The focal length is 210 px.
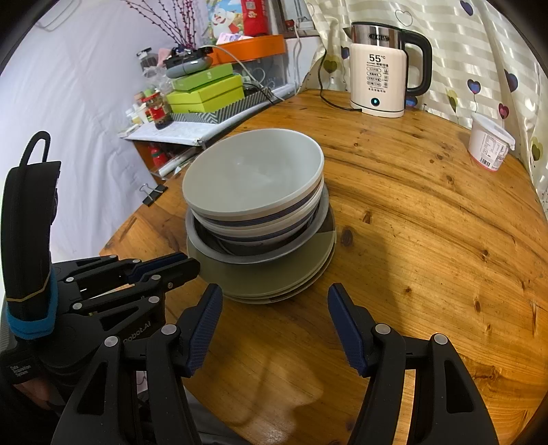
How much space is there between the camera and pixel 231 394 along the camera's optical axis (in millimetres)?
137

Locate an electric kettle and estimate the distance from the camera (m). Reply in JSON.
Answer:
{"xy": [380, 71], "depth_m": 0.308}

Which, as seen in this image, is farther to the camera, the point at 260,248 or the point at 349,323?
the point at 260,248

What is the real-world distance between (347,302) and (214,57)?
0.815m

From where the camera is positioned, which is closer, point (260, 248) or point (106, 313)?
point (106, 313)

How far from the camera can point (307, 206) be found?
13.7 centimetres

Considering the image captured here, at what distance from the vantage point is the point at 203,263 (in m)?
0.186

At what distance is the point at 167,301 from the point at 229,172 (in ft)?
0.501

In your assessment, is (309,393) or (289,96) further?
(289,96)

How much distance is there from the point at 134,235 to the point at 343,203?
30.9cm

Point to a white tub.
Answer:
(488,147)

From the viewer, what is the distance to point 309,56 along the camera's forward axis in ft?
1.807

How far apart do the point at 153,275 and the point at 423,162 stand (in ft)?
1.297

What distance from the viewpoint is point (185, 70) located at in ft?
1.407

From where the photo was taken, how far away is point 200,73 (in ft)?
1.414

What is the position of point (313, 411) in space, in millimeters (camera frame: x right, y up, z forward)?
(32, -142, 119)

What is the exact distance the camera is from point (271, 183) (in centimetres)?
17.4

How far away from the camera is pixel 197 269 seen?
0.167 meters

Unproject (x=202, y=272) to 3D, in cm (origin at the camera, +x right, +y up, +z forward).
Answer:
(-6.5, -3.7, 18.2)
